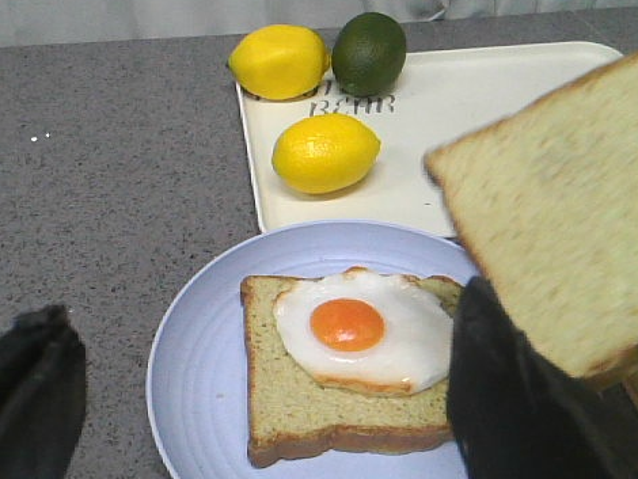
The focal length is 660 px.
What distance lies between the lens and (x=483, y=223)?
0.830 feet

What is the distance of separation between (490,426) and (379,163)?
0.453 meters

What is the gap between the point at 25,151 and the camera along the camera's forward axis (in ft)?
1.787

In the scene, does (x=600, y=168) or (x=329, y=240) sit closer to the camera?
(x=600, y=168)

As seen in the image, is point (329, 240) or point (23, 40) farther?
point (23, 40)

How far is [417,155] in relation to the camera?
553mm

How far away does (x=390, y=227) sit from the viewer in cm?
43.9

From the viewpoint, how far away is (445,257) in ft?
1.397

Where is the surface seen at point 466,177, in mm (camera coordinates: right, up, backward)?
(58, 25, -265)

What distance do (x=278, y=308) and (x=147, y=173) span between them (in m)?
0.205

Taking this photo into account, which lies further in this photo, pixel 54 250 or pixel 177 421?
pixel 54 250

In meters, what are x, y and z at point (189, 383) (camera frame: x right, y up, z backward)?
(-0.071, -0.079, -0.366)

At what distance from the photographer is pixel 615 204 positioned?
232 mm

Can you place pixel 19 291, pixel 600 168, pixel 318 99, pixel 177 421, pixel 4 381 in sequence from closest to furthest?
pixel 4 381, pixel 600 168, pixel 177 421, pixel 19 291, pixel 318 99

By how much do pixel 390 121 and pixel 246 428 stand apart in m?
0.330

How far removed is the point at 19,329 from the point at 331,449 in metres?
0.278

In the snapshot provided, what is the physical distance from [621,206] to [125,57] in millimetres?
562

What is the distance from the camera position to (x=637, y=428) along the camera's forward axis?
81 millimetres

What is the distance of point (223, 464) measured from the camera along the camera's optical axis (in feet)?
1.105

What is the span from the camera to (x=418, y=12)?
0.754 meters

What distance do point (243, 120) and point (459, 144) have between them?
0.317m

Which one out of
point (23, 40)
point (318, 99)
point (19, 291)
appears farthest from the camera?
point (23, 40)

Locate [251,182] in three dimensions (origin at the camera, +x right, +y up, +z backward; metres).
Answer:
(-0.051, 0.044, -0.505)
